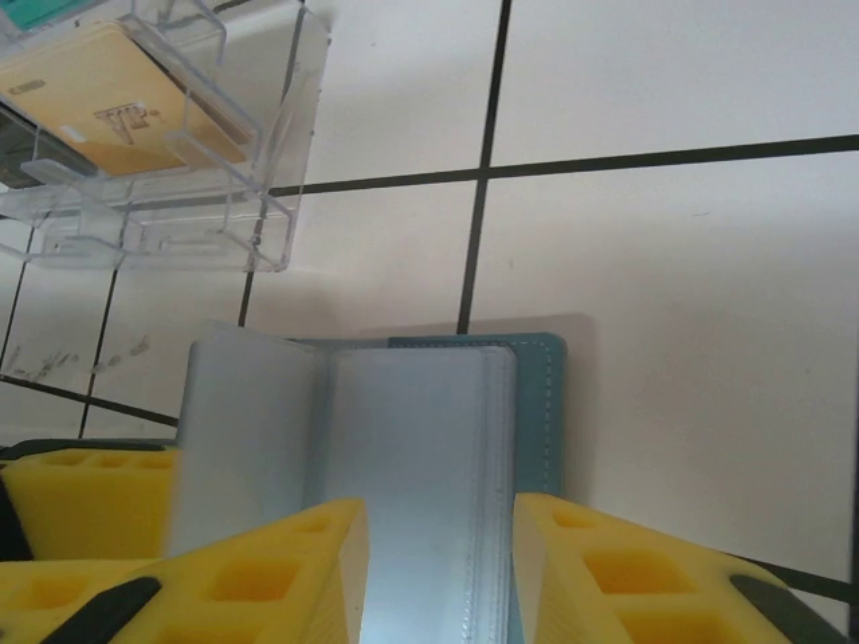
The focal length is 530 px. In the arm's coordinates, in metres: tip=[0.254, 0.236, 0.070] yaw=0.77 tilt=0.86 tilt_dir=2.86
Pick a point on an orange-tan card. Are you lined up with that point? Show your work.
Orange-tan card: pixel (94, 94)
Spot straight below the gripper: (549, 500)
Error right in the picture ≈ -0.126 m
Error up in the picture ≈ 0.133 m
Picture right, in the arm's axes = (cos(yaw), sin(yaw)) = (cos(0.77), sin(0.77)) = (0.718, 0.696)
Picture up, in the arm's axes = (-sin(yaw), cos(yaw)) = (-0.696, 0.718)
Move = error right · picture right + error up · picture up = -0.126 · (0.718, 0.696) + 0.133 · (-0.696, 0.718) = (-0.183, 0.008) m
Target = tip + move = (0.254, 0.236) + (-0.183, 0.008) = (0.071, 0.244) m
Distance to move = √((-0.183)² + 0.008²) = 0.183 m
Lined up (within 0.02 m)? 0.183 ≥ 0.02, so no
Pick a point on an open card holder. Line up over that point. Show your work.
Open card holder: pixel (416, 430)
Spot straight below the gripper: (549, 500)
Error right in the picture ≈ -0.034 m
Error up in the picture ≈ 0.020 m
Picture right, in the arm's axes = (cos(yaw), sin(yaw)) = (cos(0.77), sin(0.77)) = (0.718, 0.696)
Picture up, in the arm's axes = (-sin(yaw), cos(yaw)) = (-0.696, 0.718)
Move = error right · picture right + error up · picture up = -0.034 · (0.718, 0.696) + 0.020 · (-0.696, 0.718) = (-0.038, -0.009) m
Target = tip + move = (0.254, 0.236) + (-0.038, -0.009) = (0.216, 0.227) m
Distance to move = √((-0.038)² + (-0.009)²) = 0.039 m
Lined up before the move (within 0.02 m)? 0.039 ≥ 0.02, so no
